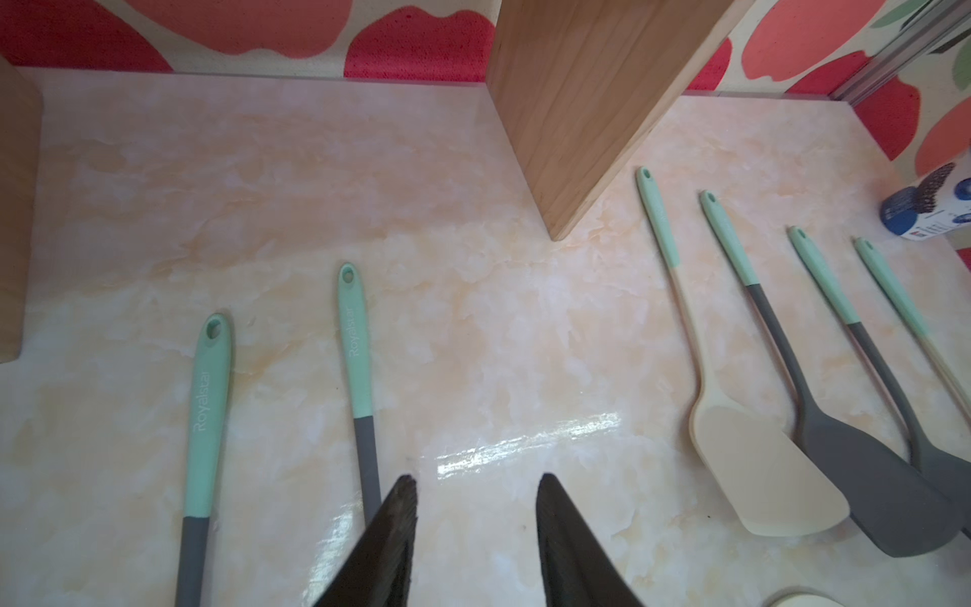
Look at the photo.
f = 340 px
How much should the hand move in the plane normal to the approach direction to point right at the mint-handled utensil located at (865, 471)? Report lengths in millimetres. Shift 310 millimetres to the right and 152 millimetres down.
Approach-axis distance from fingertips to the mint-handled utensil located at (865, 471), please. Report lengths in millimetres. Still 121 millimetres.
